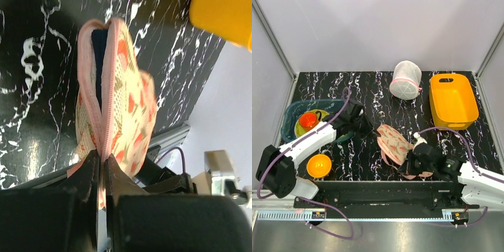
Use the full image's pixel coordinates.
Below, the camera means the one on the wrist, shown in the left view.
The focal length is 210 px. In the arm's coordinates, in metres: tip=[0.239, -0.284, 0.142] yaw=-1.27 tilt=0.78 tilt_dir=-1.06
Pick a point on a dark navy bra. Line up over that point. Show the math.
Dark navy bra: pixel (98, 58)
Spot straight below the gripper: (19, 86)
Gap right in the picture ≈ 0.029 m
Gap up in the picture ≈ 0.053 m
Picture right, in the arm's axes = (cos(yaw), sin(yaw)) = (cos(-1.27), sin(-1.27)) = (0.296, -0.955)
Picture up, in the arm's axes = (-sin(yaw), cos(yaw)) = (0.955, 0.296)
Move = gap right × picture right + gap up × picture up = 0.029 × (0.296, -0.955) + 0.053 × (0.955, 0.296) = (0.059, -0.012) m
Target = tip + move = (0.239, -0.284) + (0.059, -0.012) = (0.298, -0.296) m
Length of the move = √(0.059² + (-0.012)²) = 0.060 m
Lined up to begin with (within 0.02 m)? 0.060 ≥ 0.02, so no
